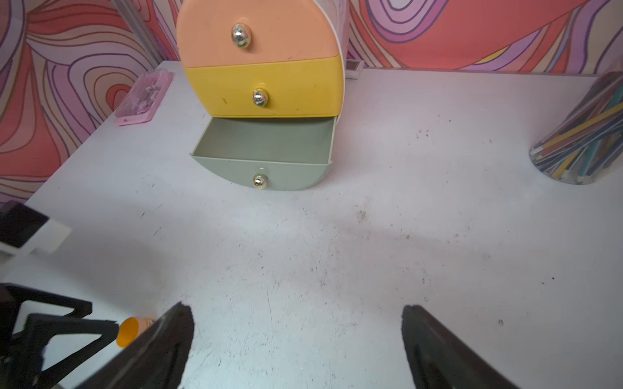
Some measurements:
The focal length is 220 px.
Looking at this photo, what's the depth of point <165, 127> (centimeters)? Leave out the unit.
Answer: 55.2
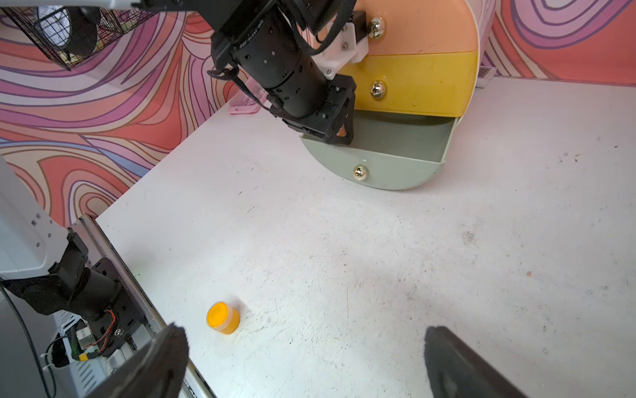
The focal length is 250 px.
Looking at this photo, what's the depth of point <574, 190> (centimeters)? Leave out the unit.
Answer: 35.0
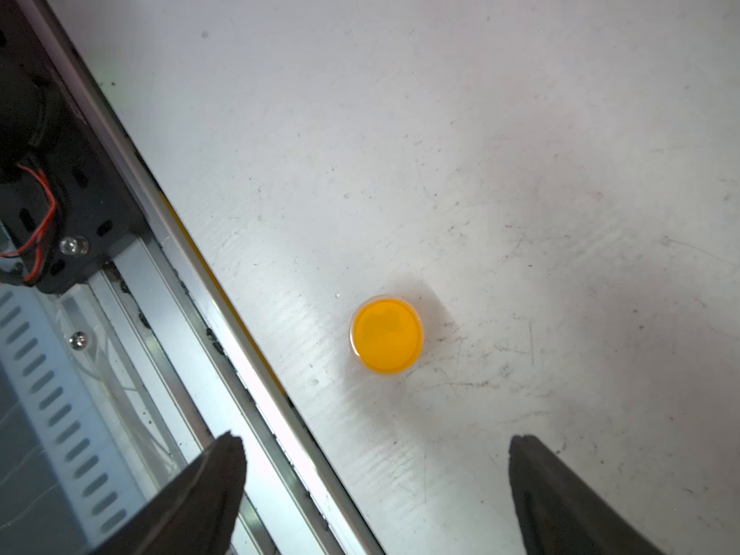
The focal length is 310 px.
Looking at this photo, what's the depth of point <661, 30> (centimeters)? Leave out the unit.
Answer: 16.1
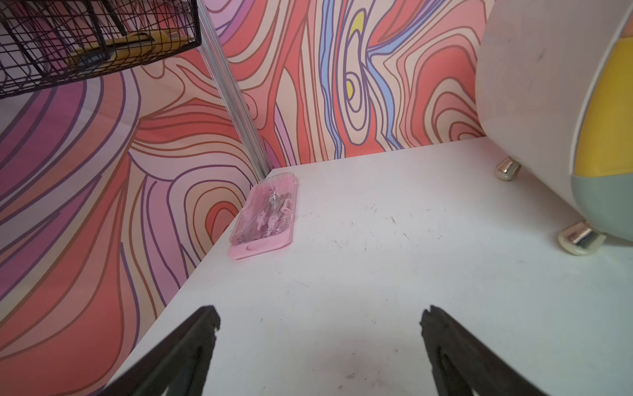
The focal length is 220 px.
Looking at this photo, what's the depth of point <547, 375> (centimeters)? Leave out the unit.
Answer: 15.4
